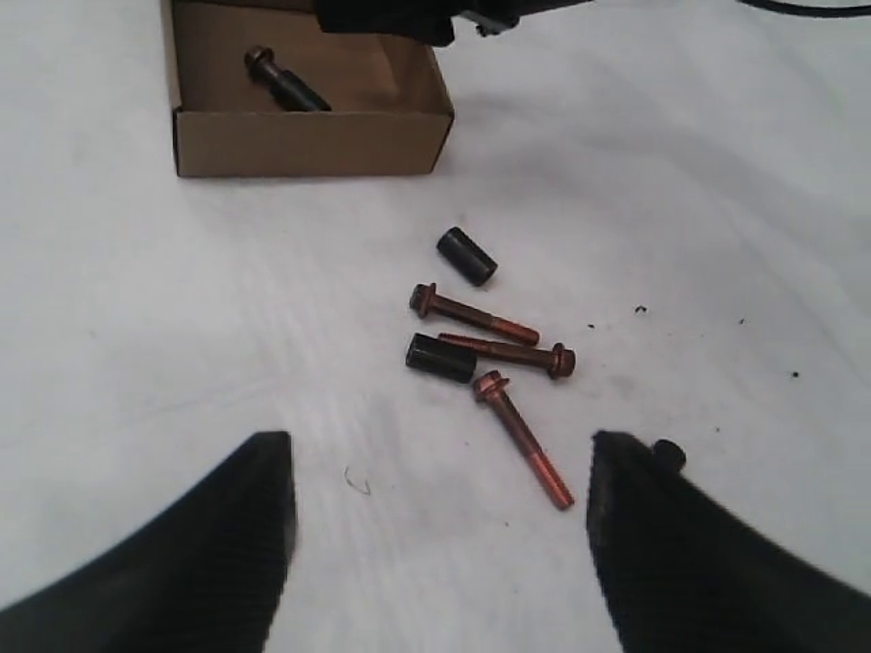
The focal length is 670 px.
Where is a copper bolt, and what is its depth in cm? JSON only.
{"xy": [487, 388], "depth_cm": 33.9}
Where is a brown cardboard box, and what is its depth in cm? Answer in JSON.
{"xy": [388, 123], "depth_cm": 37.7}
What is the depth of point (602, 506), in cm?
11.1
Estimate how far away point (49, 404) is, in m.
0.293
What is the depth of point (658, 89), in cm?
54.9
